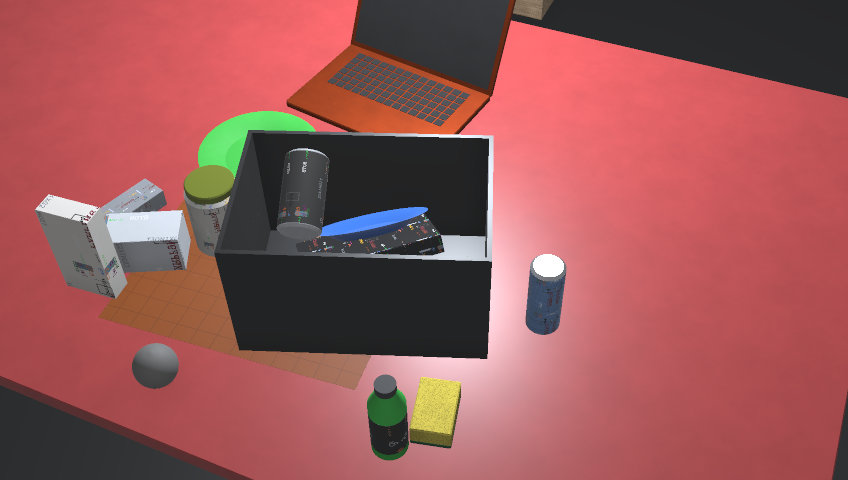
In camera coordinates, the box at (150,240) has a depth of 1.57 m.
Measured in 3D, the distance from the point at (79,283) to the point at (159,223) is 0.16 m.
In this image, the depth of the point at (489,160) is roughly 1.46 m.
